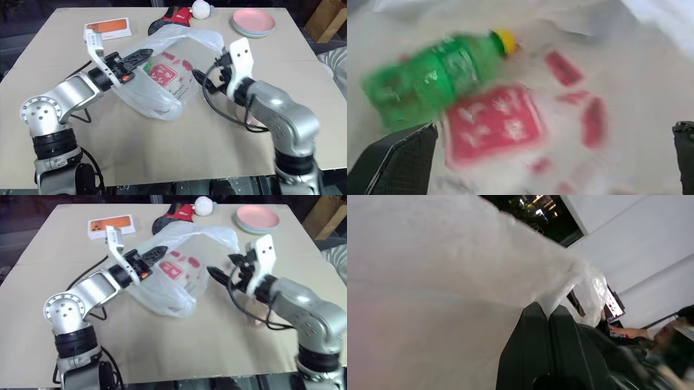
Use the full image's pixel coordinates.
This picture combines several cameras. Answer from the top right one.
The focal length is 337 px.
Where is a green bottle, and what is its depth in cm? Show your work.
Position in the image: (429, 77)
Endpoints: (429, 46), (455, 101)
Span in pixels = sqrt((455 - 429)^2 + (101 - 46)^2) = 61 px
Physical span ≈ 4.9 cm
Distance = focal length * physical span / span in pixels = 337 * 4.9 / 61 = 27.1 cm
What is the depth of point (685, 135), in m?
0.096
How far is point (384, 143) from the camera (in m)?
0.079
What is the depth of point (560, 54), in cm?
32.2
